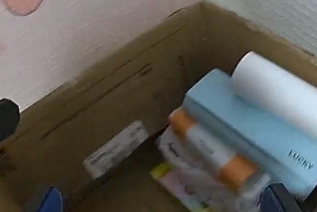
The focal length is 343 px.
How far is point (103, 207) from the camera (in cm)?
39.2
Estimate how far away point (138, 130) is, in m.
0.395
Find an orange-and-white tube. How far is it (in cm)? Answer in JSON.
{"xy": [210, 147], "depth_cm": 31.8}
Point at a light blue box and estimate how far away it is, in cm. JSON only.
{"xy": [263, 136], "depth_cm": 28.9}
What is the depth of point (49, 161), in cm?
34.6
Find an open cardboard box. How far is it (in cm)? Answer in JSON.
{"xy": [69, 111], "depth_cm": 33.1}
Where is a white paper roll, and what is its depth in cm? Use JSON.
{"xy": [288, 91], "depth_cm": 27.8}
